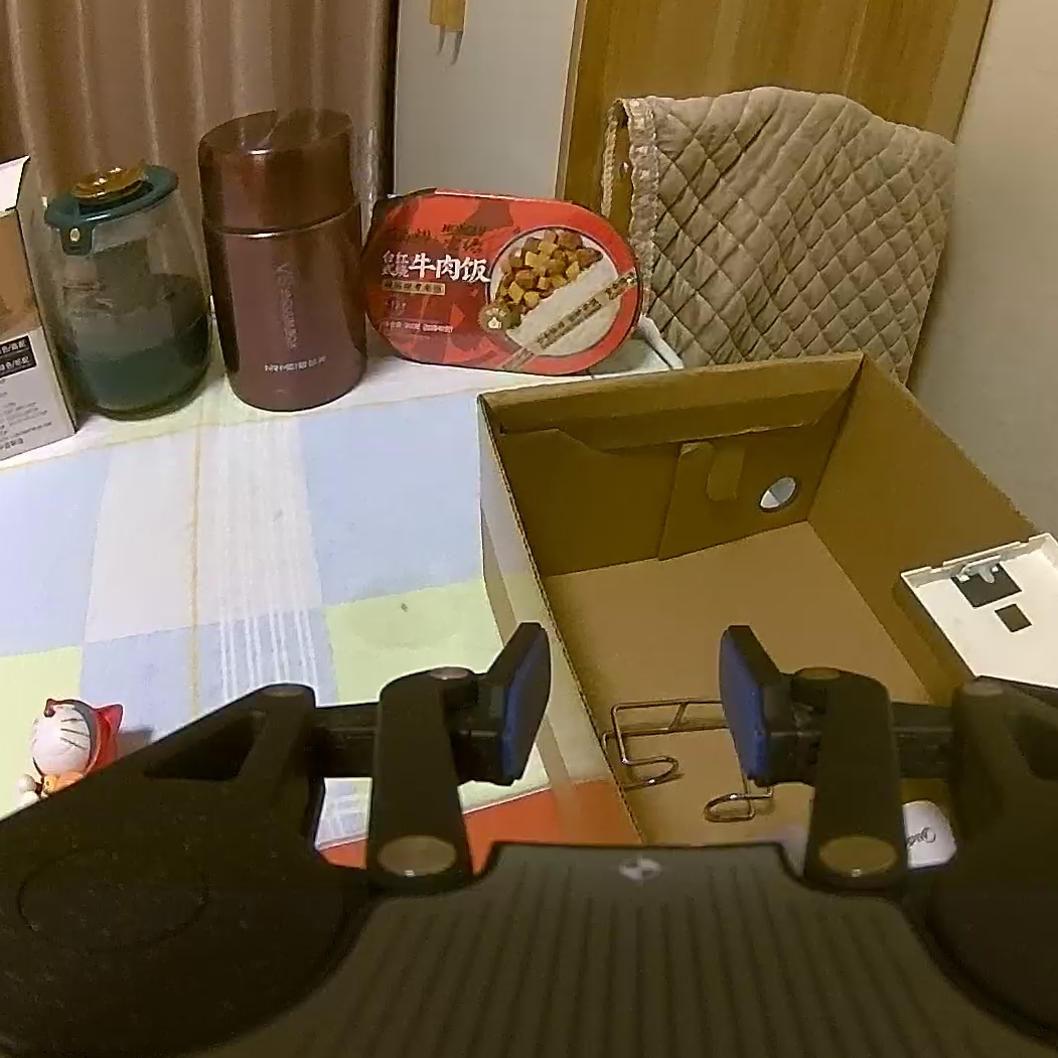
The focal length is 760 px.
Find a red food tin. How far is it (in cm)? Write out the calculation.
Pixel: (509, 284)
Opposite edges: (494, 369), (508, 197)
Size in the image = √((508 − 494)² + (369 − 197)²) = 173 px
Real size ≈ 12.8 cm
Depth = focal length × real size ÷ size in the image = 760 × 12.8 ÷ 173 = 56.2 cm
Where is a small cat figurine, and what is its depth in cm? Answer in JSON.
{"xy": [73, 739], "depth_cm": 24.4}
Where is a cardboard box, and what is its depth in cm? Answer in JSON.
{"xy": [627, 530], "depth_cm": 40.9}
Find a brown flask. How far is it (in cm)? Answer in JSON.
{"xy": [275, 175], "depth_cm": 40.0}
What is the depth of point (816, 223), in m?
0.700
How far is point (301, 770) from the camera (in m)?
0.077
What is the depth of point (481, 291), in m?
0.531
